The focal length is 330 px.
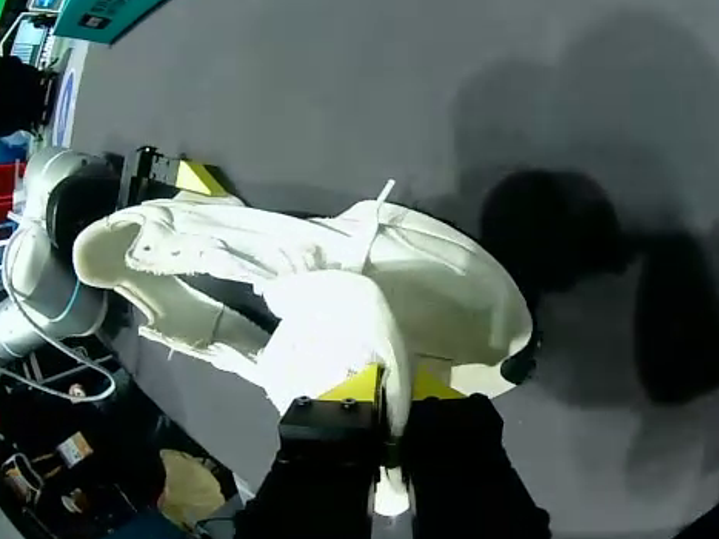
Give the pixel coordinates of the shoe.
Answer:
(247,256)

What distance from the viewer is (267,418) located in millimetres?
284

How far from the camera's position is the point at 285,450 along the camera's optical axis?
73 mm

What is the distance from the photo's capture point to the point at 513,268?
0.516 ft

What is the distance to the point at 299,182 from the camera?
0.210 metres

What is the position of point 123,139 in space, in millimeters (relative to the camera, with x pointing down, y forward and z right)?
(-172, 343, -337)

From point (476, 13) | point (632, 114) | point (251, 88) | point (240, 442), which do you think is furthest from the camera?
point (240, 442)

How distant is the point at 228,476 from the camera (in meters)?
1.554

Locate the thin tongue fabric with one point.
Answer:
(330, 333)

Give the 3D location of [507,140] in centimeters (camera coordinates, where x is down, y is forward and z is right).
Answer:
(-6.6, 14.5, 7.5)

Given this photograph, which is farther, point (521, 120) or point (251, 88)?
point (251, 88)

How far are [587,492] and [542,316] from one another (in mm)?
155

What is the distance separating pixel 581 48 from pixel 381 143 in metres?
0.130

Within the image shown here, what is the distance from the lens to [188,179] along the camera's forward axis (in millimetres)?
214

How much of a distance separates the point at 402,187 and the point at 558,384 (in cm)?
14.7

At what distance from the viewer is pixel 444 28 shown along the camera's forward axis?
144mm

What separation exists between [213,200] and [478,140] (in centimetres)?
17.8

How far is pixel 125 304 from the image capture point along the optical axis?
0.413m

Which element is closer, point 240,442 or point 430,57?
point 430,57
